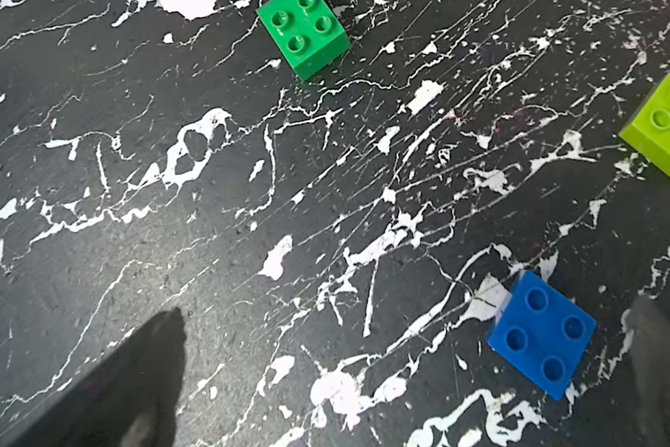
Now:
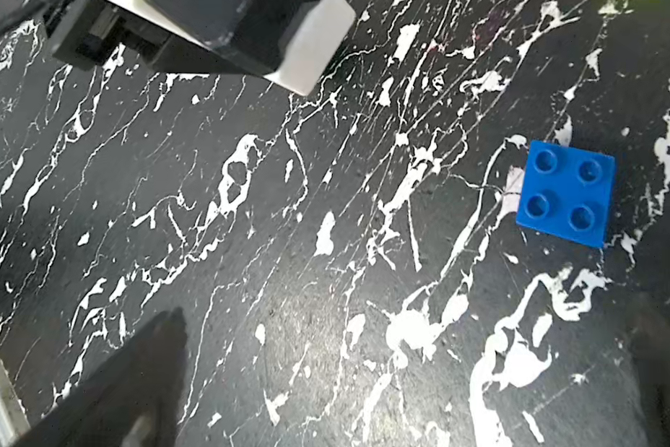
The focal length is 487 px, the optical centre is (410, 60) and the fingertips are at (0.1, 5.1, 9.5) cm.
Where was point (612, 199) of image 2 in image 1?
[580, 358]
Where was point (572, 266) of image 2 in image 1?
[515, 394]
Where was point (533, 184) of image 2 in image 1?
[518, 316]
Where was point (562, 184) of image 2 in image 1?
[544, 328]
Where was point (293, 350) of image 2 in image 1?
[204, 364]
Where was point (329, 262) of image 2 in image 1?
[272, 288]
